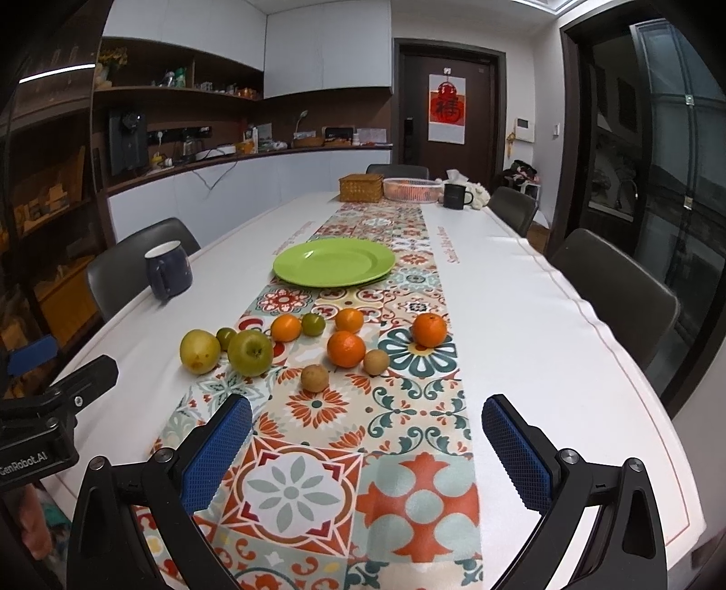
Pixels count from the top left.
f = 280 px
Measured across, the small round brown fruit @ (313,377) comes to 26 mm.
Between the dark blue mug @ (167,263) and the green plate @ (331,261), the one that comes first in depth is the dark blue mug.
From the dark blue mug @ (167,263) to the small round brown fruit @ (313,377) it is 355 mm.
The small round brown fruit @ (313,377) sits 246 mm from the camera.
